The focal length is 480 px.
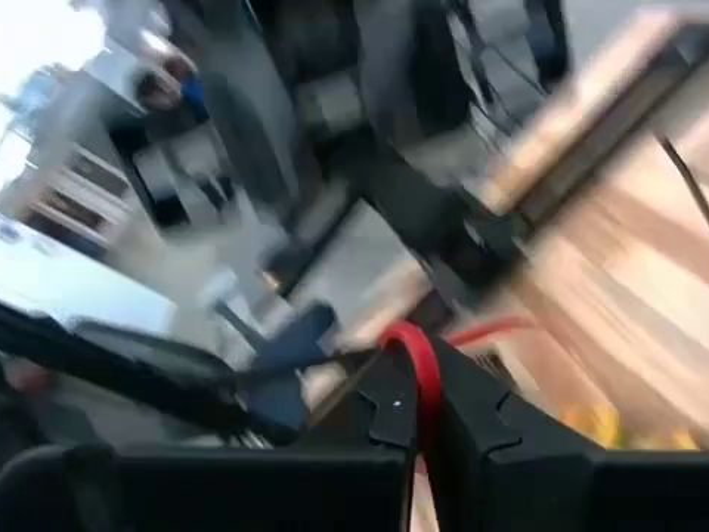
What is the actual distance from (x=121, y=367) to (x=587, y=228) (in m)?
0.553

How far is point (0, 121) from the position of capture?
3932mm

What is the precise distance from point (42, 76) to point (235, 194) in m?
4.969

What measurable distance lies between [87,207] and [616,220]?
4.507 meters

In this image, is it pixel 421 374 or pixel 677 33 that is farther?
pixel 677 33

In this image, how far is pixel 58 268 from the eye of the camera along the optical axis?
3.809 metres

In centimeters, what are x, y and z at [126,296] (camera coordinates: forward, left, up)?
(402.2, 188.5, -24.9)

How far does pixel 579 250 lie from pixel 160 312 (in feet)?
13.392

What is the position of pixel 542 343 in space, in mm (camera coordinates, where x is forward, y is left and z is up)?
(505, -201, -83)

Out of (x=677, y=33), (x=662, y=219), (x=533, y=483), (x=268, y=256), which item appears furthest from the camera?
(x=268, y=256)

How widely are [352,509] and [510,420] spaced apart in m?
0.036

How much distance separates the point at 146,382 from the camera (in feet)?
1.852

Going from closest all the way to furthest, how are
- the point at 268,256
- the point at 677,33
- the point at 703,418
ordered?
1. the point at 703,418
2. the point at 677,33
3. the point at 268,256

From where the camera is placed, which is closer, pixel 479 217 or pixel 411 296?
pixel 479 217

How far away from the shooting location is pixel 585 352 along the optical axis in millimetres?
464

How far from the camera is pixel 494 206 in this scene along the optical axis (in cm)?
67.3

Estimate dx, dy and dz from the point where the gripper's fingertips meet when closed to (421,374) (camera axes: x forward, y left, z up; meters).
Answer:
(-0.026, 0.002, 0.000)

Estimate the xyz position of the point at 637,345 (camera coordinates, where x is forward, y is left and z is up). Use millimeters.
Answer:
(429, -259, -72)

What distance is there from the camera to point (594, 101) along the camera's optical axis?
623mm

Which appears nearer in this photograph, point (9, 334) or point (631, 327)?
point (631, 327)

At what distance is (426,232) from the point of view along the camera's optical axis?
0.553m

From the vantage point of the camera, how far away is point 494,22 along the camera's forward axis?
0.635ft

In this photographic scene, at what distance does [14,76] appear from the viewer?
4.005m

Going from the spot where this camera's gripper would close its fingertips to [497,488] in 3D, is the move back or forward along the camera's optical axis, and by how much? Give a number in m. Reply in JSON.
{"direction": "back", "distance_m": 0.055}

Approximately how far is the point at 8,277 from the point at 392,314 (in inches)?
151.49

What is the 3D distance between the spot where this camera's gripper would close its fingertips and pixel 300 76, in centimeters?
13.2

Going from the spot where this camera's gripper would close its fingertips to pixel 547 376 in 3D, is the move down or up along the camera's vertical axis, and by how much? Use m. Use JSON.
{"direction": "down", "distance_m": 0.093}
